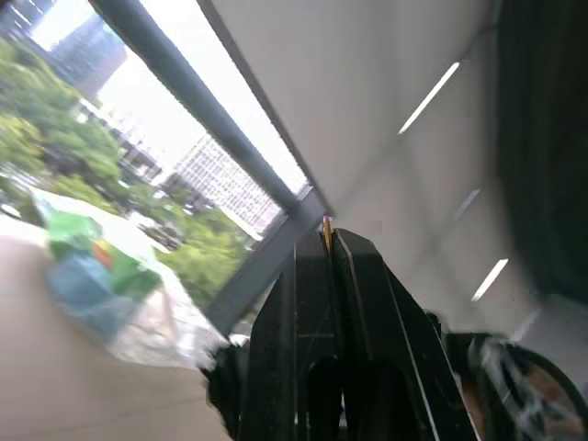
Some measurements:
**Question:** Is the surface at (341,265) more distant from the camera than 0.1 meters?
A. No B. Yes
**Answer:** A

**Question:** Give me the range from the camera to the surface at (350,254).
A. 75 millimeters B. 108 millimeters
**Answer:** A

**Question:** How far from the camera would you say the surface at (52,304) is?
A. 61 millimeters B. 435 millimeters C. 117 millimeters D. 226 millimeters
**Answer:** B

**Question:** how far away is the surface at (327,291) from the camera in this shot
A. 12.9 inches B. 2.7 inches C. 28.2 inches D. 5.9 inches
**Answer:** B

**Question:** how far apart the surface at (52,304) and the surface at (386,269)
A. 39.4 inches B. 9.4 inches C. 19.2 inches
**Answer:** C

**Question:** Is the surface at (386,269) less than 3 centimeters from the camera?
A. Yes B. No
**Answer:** B

